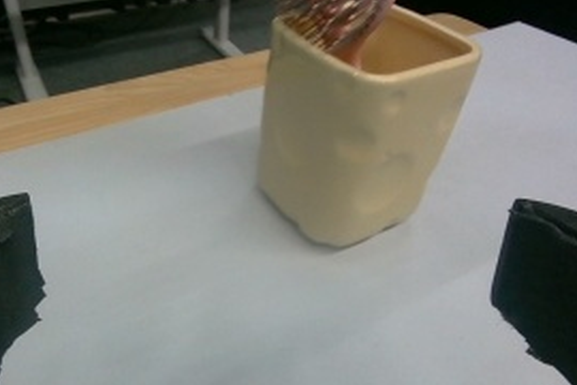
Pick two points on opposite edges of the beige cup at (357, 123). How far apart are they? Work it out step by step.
Physical size ~ 9.9 cm
Edges: (266, 87), (439, 156)
Apparent size = sqrt((439 - 266)**2 + (156 - 87)**2) = 186 px
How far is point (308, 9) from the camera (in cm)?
22.4
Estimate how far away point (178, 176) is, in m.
0.314
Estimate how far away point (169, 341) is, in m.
0.222
